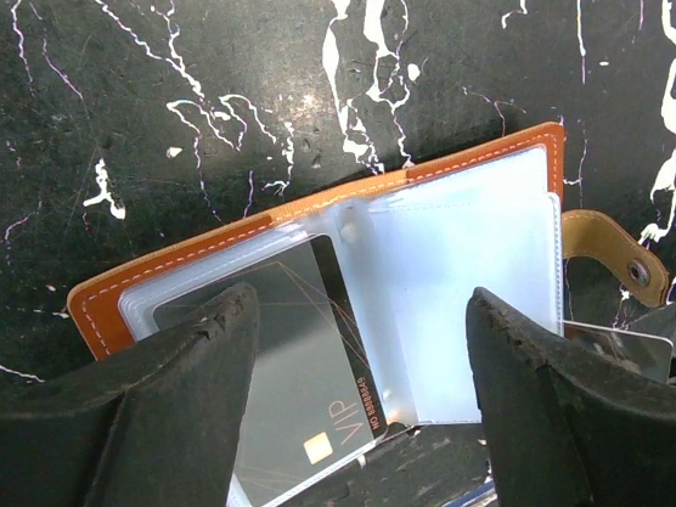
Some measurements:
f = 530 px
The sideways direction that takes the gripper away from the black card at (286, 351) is right.
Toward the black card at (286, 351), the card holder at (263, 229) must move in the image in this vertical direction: down.
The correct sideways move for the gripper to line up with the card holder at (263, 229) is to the left.
